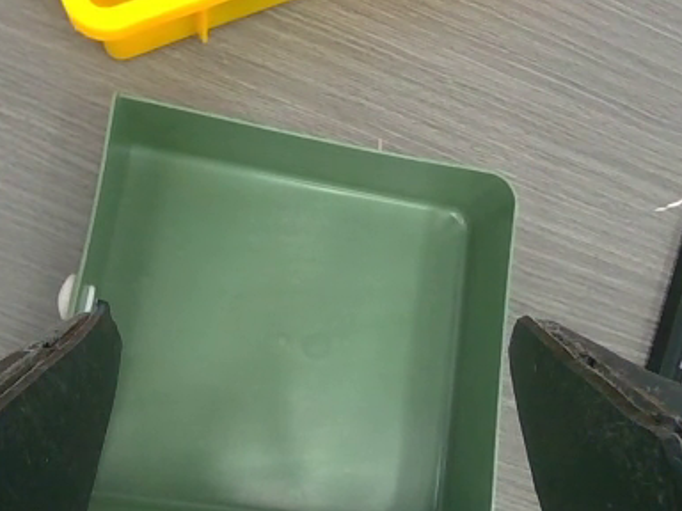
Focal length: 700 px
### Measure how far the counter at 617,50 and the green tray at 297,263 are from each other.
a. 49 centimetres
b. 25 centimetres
b

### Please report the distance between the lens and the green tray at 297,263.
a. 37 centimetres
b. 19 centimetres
a

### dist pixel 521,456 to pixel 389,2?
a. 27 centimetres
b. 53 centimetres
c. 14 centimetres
a

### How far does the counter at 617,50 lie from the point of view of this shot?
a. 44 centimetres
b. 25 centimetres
a

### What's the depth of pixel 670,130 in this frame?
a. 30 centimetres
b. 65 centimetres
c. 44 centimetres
c

